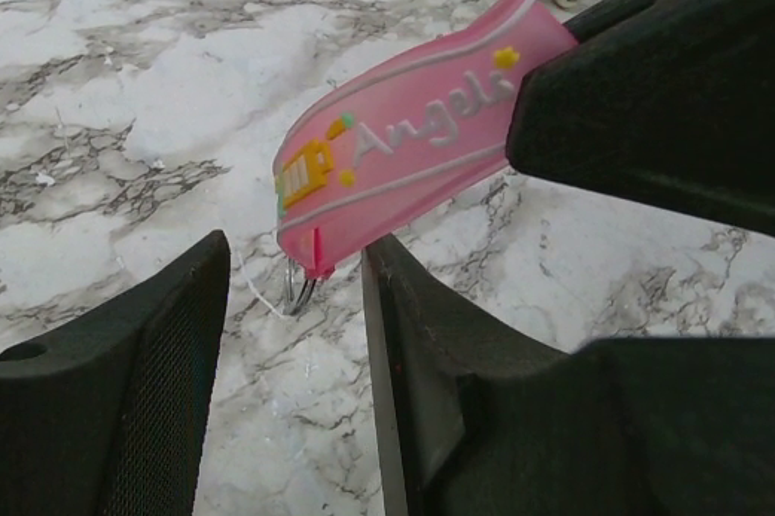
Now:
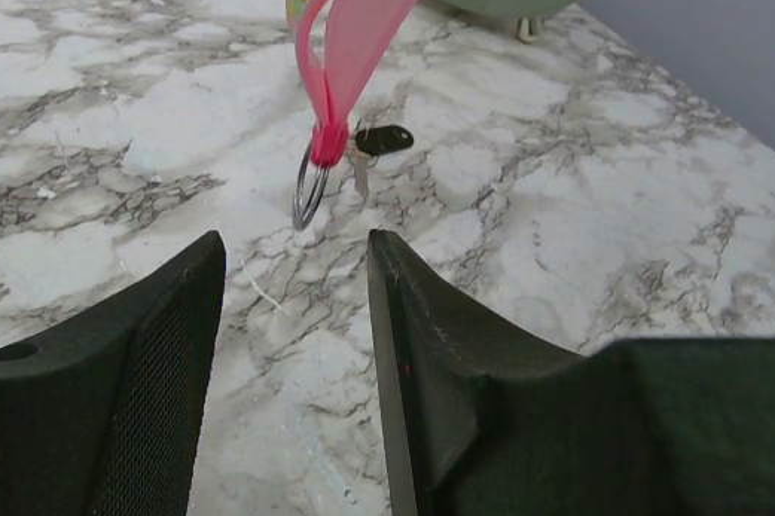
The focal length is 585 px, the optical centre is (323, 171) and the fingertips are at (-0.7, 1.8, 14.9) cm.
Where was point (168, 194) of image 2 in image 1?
[170, 182]
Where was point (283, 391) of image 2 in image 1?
[271, 401]
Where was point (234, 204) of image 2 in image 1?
[236, 195]
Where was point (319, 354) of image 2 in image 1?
[309, 363]
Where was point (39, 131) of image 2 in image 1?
[39, 107]
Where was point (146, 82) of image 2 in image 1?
[153, 50]
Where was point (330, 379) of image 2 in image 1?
[319, 390]
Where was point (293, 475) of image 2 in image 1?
[275, 487]
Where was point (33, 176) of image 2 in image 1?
[32, 159]
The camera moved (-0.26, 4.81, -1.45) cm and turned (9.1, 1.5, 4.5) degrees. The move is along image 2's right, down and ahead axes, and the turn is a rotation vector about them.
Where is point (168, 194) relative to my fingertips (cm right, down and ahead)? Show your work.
Match in image 1: (170, 182)
Lens distortion: small
With the camera's turn undone = (170, 182) rotated by (-9.1, -1.5, -4.5) degrees = (156, 289)
Disparity in y = 289 − 194 = 95 px
Pixels from centre = 289 − 171 = 118 px
Depth = (focal length × move down − pixels from centre × move ahead) / disparity = (585 × 4.81 − 118 × (-1.45)) / 95 = (2813.85 − (-171.1)) / 95 = 2984.95 / 95 = 31.4 cm
Right of the camera = (x − centre x) × depth / focal length = (168 − 323) × 31.4 / 585 = -8.3 cm
Down from the camera = (y − centre y) × depth / focal length = (194 − 171) × 31.4 / 585 = 1.2 cm
From the fingertips = (right, down, depth) − fingertips = (-8.3, 1.2, 31.4) − (-0.7, 1.8, 14.9) = (-7.6, -0.6, 16.5) cm
Between the fingers? no
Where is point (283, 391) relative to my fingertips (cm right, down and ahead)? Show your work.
Match in image 1: (271, 401)
Lens distortion: small
With the camera's turn undone = (271, 401) rotated by (-9.1, -1.5, -4.5) degrees = (274, 522)
Disparity in y = 522 − 391 = 131 px
Pixels from centre = 522 − 171 = 351 px
Depth = (focal length × move down − pixels from centre × move ahead) / disparity = (585 × 4.81 − 351 × (-1.45)) / 131 = (2813.85 − (-508.95)) / 131 = 3322.8 / 131 = 25.4 cm
Right of the camera = (x − centre x) × depth / focal length = (283 − 323) × 25.4 / 585 = -1.7 cm
Down from the camera = (y − centre y) × depth / focal length = (391 − 171) × 25.4 / 585 = 9.6 cm
From the fingertips = (right, down, depth) − fingertips = (-1.7, 9.6, 25.4) − (-0.7, 1.8, 14.9) = (-1.0, 7.8, 10.5) cm
Between the fingers? no
